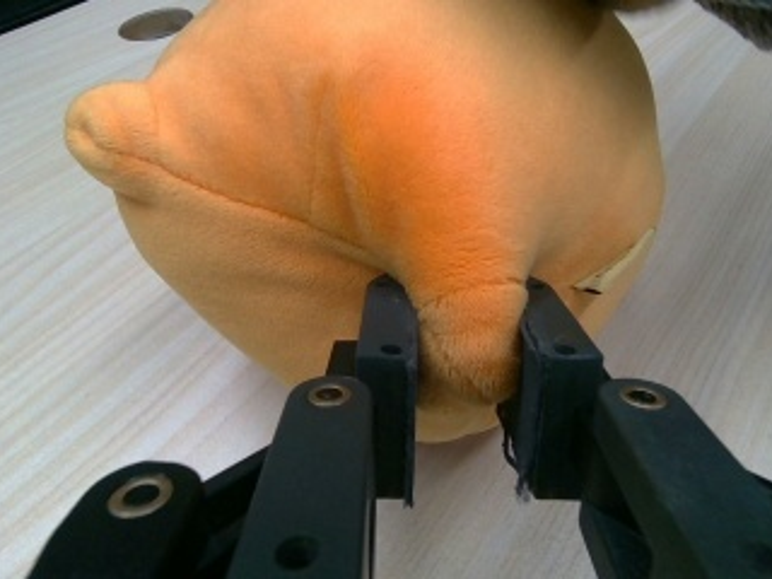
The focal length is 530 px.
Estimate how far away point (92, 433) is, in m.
0.158
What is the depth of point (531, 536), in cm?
13.4
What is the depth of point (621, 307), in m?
0.178
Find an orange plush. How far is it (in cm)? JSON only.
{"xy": [382, 182], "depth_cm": 8.3}
